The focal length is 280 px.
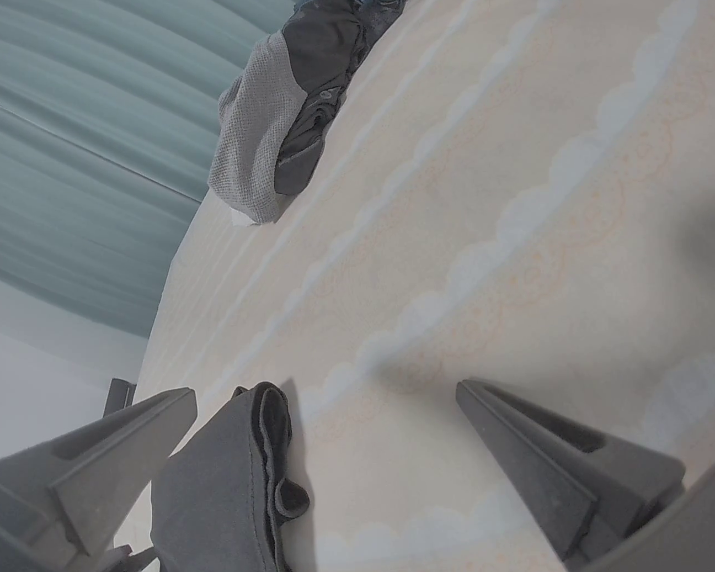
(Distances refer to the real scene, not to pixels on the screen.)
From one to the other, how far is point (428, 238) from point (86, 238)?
7.257 feet

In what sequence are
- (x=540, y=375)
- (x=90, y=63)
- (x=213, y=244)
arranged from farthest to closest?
(x=90, y=63) > (x=213, y=244) > (x=540, y=375)

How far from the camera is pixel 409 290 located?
0.131m

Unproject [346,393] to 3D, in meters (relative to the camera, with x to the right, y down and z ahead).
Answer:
(-0.005, 0.053, 0.139)

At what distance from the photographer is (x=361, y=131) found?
0.696 ft

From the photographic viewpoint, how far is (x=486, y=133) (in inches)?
4.66

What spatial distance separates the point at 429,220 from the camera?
0.133m

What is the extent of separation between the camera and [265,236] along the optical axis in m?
0.294

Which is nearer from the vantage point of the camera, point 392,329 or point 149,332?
point 392,329

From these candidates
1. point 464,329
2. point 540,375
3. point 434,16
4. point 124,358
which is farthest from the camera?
point 124,358

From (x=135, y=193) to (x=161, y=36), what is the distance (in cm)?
89.6

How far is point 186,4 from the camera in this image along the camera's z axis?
73.7 cm

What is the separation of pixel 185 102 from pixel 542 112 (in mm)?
1567

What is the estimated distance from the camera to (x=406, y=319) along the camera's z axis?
0.126 meters

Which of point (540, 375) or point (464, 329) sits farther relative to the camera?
point (464, 329)

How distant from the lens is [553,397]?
75mm

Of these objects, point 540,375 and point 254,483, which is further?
point 254,483

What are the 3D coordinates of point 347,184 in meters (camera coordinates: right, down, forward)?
(-0.006, -0.074, 0.200)

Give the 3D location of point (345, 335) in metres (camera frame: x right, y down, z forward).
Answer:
(-0.006, 0.026, 0.153)

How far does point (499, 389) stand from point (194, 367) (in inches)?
15.12

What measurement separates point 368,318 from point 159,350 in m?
0.802

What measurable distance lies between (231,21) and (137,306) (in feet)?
6.944

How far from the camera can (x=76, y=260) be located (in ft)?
4.742
